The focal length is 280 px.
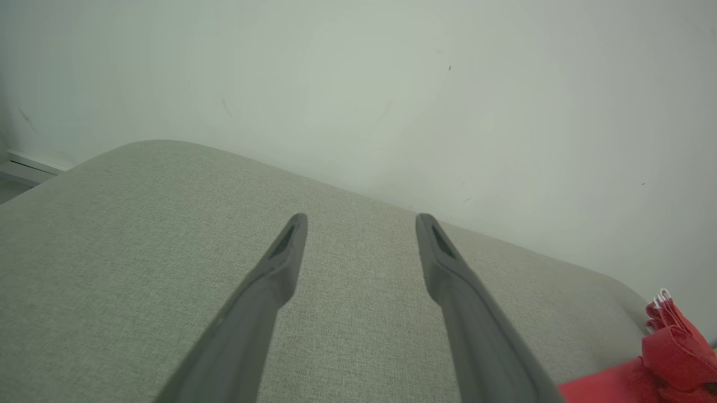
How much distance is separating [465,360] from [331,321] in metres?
0.203

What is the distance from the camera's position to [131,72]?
1.736 feet

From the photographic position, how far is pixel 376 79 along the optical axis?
1.716 feet

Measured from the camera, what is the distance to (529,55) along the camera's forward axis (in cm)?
49.6

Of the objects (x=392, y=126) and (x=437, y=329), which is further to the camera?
(x=392, y=126)

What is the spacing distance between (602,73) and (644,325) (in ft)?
1.504

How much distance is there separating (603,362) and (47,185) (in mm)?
669

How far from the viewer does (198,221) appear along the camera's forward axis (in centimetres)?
29.4

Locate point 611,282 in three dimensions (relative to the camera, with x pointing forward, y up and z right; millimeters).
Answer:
(556, -191, 538)

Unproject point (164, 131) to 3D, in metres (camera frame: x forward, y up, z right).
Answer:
(0.585, 0.131, -0.415)

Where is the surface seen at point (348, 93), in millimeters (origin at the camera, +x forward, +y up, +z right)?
(537, 193, -16)

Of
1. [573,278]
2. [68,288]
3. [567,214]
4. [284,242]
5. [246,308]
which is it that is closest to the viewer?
[246,308]

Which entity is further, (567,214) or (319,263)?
(567,214)

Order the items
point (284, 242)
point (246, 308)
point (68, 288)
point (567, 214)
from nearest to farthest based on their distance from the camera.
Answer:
1. point (246, 308)
2. point (284, 242)
3. point (68, 288)
4. point (567, 214)

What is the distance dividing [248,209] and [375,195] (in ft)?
1.166

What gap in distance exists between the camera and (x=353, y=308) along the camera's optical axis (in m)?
0.261

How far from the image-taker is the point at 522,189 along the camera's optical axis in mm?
627

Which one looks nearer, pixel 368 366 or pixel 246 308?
pixel 246 308

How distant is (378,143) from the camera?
1.914 feet

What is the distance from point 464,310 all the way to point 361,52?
0.521m

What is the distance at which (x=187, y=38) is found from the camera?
0.499 meters

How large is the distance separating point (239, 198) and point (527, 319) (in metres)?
0.388

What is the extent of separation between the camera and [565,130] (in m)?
0.558
